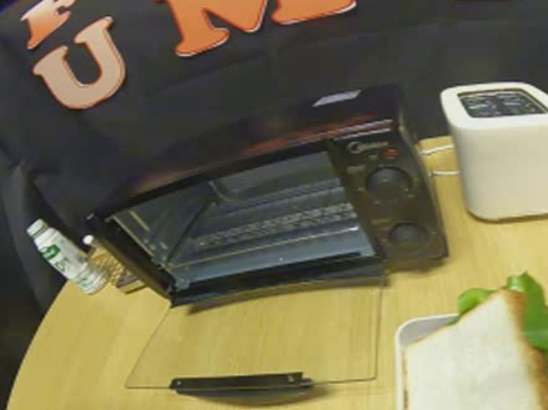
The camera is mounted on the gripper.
I need to know: is the spot at (529,365) nearer the camera than the spot at (451,201) is?

yep

When you look at this photo, can you tell me which of the two, the spot at (497,347) or the spot at (191,202), is positioned farther away from the camera that took it? Tell me briefly.

The spot at (191,202) lies farther out.

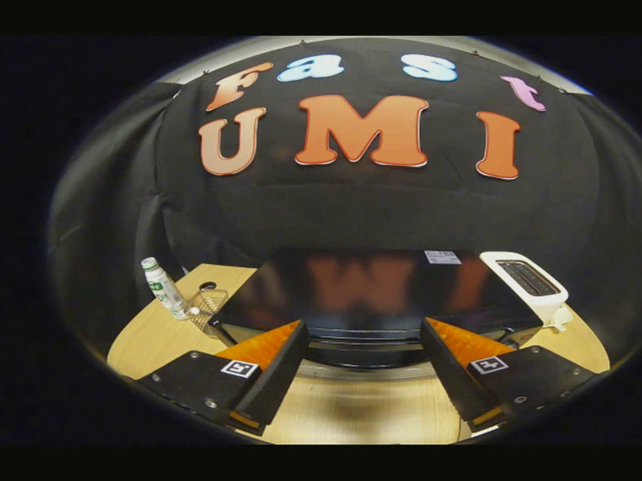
I need to know: is the spot at (451,384) nearer the camera than the spot at (440,284) is?

yep

When you look at this photo, can you tell me which of the two, the spot at (290,153) or the spot at (180,208), is positioned farther away from the camera that took it? Tell me briefly.

The spot at (180,208) lies farther out.

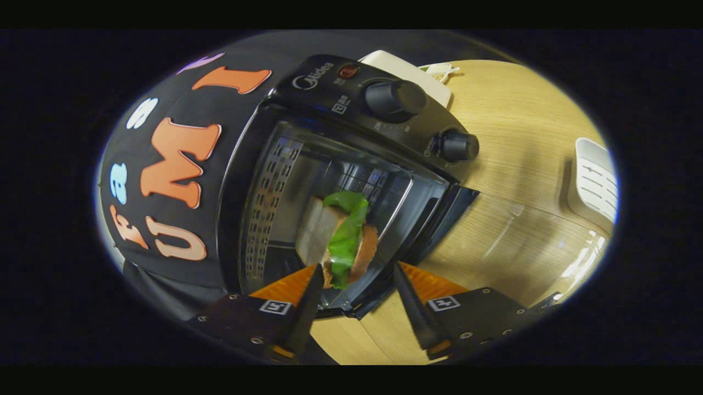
I need to know: is the spot at (407,219) nearer the camera than the spot at (273,119) is?

nope

When you look at this photo, can you tell me which of the two, the spot at (481,217) or the spot at (330,110), is positioned farther away from the camera that took it? Tell me briefly.

The spot at (481,217) lies farther out.

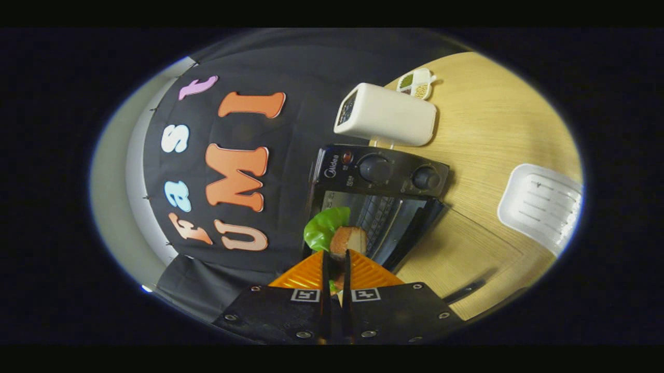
I need to know: is the spot at (395,157) nearer the camera than the spot at (386,77) is?

yep

When you look at this photo, can you tell me which of the two, the spot at (210,158) or the spot at (359,295), is positioned farther away from the camera that took it? Tell me briefly.

The spot at (210,158) lies farther out.

